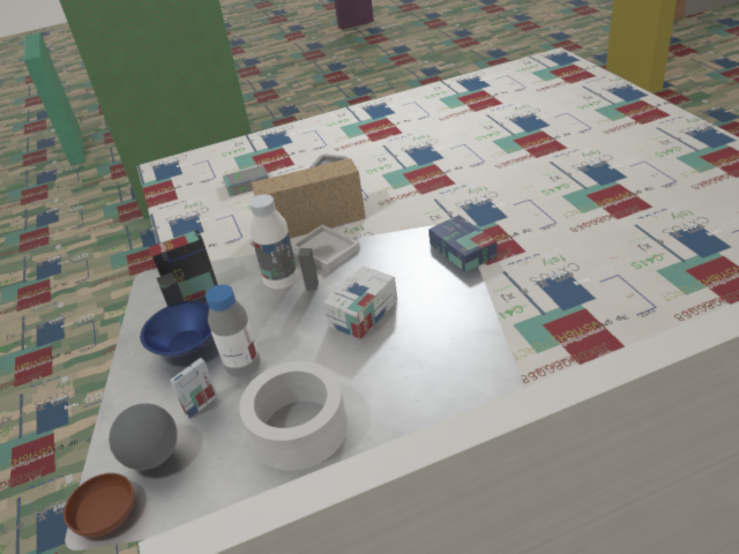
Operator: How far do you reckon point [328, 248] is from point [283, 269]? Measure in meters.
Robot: 0.093 meters.
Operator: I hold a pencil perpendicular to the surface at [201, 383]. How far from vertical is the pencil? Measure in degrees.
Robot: 90 deg.
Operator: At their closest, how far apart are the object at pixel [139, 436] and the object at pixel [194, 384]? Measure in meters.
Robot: 0.022 meters.
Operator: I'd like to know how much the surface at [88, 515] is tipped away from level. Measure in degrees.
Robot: 0 deg.
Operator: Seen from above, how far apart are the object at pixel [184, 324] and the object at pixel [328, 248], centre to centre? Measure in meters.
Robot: 0.239 meters.
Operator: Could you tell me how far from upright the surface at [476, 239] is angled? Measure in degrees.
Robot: 90 deg.
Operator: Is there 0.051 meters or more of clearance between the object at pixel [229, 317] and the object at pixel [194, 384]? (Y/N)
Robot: N.
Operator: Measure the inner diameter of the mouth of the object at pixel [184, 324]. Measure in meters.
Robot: 0.087 meters.
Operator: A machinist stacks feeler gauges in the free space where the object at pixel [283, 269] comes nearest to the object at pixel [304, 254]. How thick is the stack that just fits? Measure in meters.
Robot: 0.019 meters.
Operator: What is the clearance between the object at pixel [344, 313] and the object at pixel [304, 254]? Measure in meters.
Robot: 0.057 meters.
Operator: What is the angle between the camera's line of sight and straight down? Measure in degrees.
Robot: 52 deg.
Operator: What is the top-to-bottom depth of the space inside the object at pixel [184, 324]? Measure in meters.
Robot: 0.026 meters.
